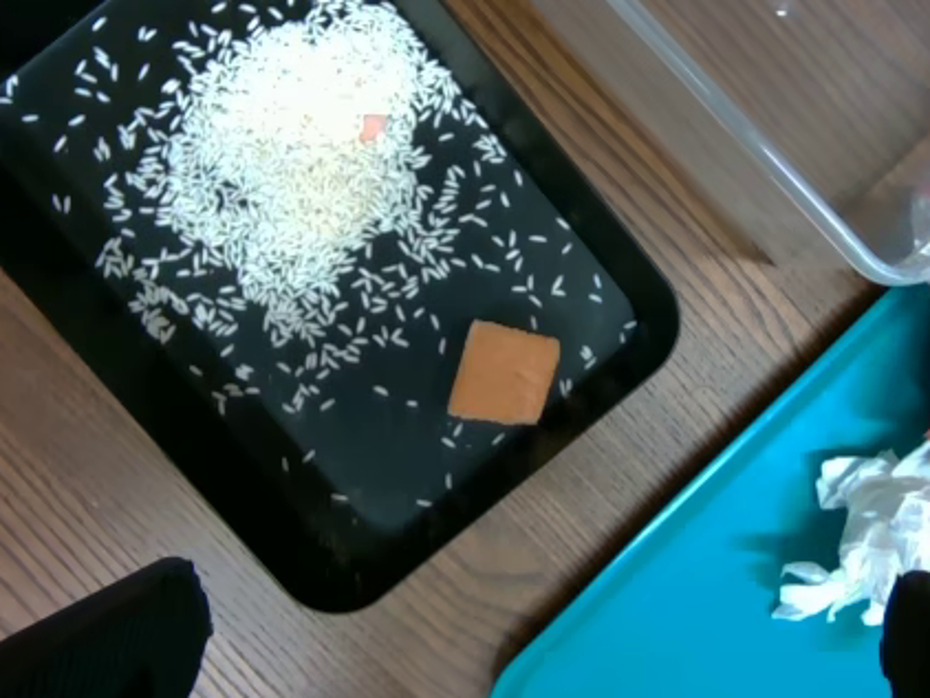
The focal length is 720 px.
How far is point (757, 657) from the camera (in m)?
0.319
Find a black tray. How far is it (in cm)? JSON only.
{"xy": [12, 5], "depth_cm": 26.9}
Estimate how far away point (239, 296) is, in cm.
29.9
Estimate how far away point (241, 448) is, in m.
0.302
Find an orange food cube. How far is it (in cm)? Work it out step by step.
Position in the image: (512, 355)
Edges: (459, 366), (548, 388)
Span in the image = √((548 - 459)² + (388 - 366)²) = 92 px
Real span ≈ 3.7 cm
Depth = focal length × real span / span in the image = 720 × 3.7 / 92 = 29.0 cm
